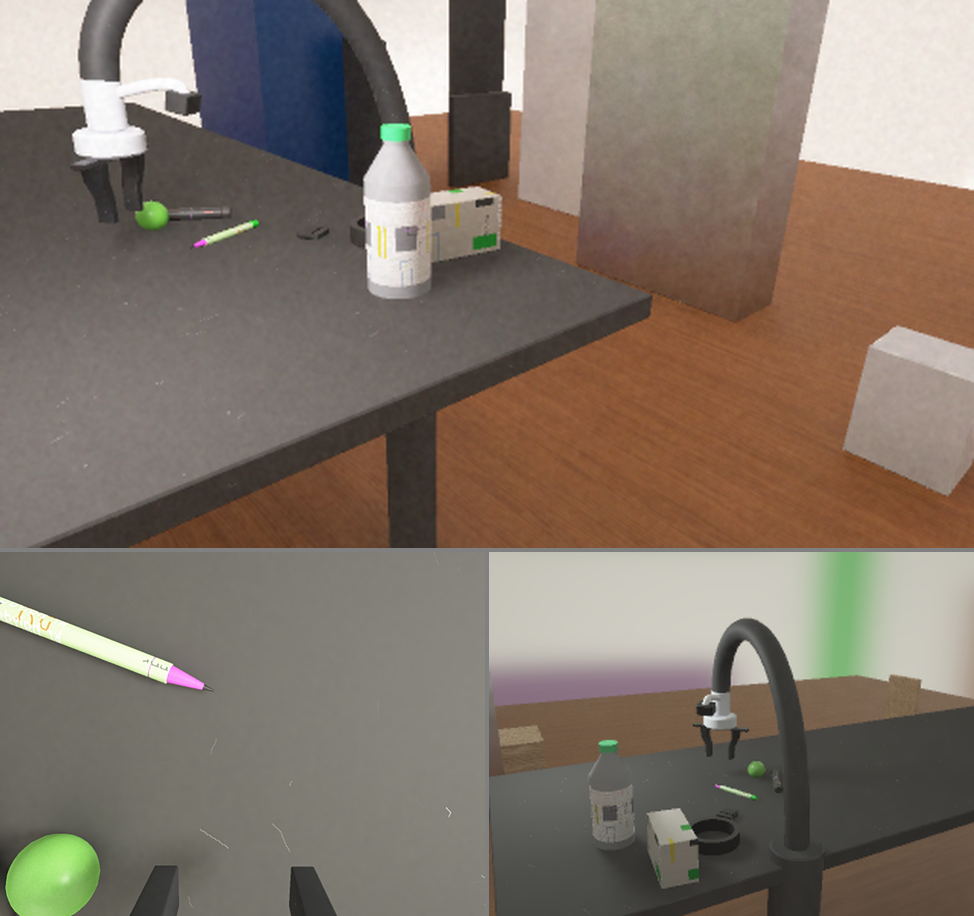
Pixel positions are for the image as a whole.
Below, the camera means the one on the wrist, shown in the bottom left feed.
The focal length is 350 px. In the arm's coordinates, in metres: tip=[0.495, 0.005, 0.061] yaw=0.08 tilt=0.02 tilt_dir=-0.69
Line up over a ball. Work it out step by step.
Ball: at (52, 876)
Going straight down, the gripper lands at: (234, 830)
Offset right in the picture ≈ -0.078 m
Offset up in the picture ≈ -0.003 m
Picture right, in the arm's axes = (cos(yaw), sin(yaw)) = (cos(0.08), sin(0.08)) = (0.997, 0.080)
Picture up, in the arm's axes = (-sin(yaw), cos(yaw)) = (-0.080, 0.997)
Move = offset right × picture right + offset up × picture up = -0.078 × (0.997, 0.080) + (-0.003) × (-0.080, 0.997) = (-0.078, -0.009) m
Goal = tip + move = (0.495, 0.005) + (-0.078, -0.009) = (0.417, -0.004) m
Distance to move = √((-0.078)² + (-0.009)²) = 0.079 m
Lined up before the move (within 0.02 m)? 0.079 ≥ 0.02, so no
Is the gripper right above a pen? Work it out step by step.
Pen: at (95, 645)
Going straight down, the gripper lands at: (234, 830)
Offset right in the picture ≈ -0.063 m
Offset up in the picture ≈ 0.095 m
Picture right, in the arm's axes = (cos(yaw), sin(yaw)) = (cos(0.08), sin(0.08)) = (0.997, 0.080)
Picture up, in the arm's axes = (-sin(yaw), cos(yaw)) = (-0.080, 0.997)
Move = offset right × picture right + offset up × picture up = -0.063 × (0.997, 0.080) + 0.095 × (-0.080, 0.997) = (-0.070, 0.090) m
Goal = tip + move = (0.495, 0.005) + (-0.070, 0.090) = (0.425, 0.095) m
Distance to move = √((-0.070)² + 0.090²) = 0.114 m
Lined up (within 0.02 m)? 0.114 ≥ 0.02, so no
